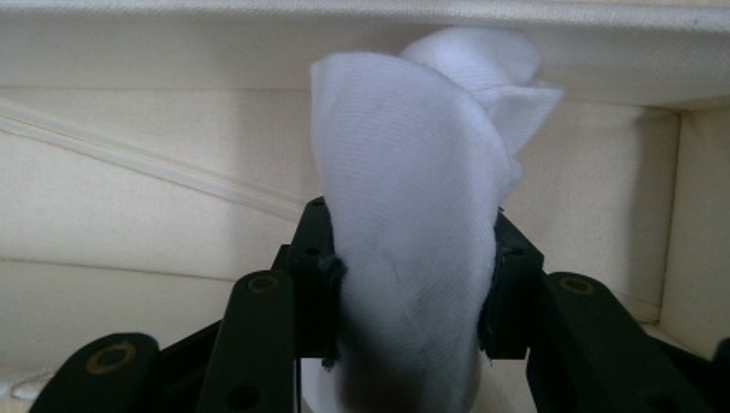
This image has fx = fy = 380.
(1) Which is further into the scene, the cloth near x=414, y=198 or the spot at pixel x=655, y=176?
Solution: the spot at pixel x=655, y=176
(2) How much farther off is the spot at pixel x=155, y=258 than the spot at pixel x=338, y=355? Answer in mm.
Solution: approx. 105 mm
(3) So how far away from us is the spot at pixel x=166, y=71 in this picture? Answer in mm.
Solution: approx. 146 mm
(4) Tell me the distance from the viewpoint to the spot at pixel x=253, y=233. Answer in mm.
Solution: approx. 183 mm
